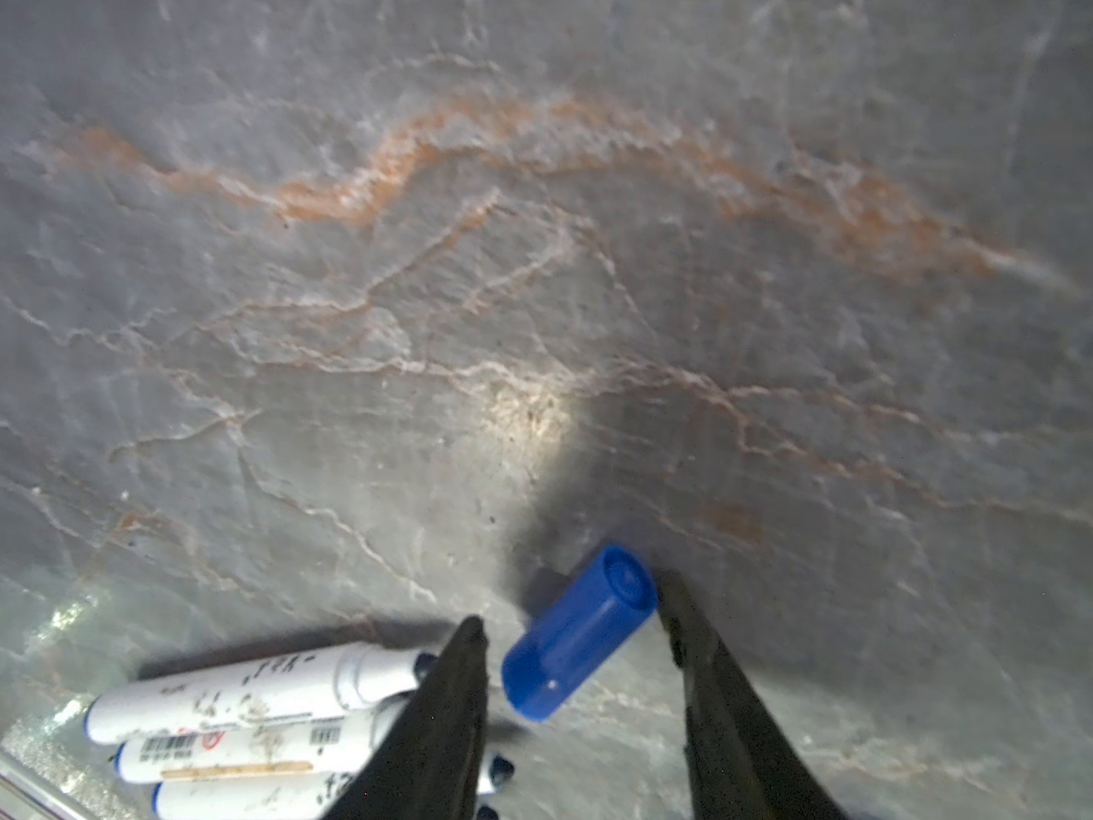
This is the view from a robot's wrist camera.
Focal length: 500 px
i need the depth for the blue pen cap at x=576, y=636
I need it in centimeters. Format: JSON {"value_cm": 8.7}
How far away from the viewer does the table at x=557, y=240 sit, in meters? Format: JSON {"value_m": 0.079}
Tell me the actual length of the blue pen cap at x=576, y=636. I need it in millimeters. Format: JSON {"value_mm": 33}
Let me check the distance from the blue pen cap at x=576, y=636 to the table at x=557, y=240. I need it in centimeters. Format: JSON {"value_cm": 6.4}
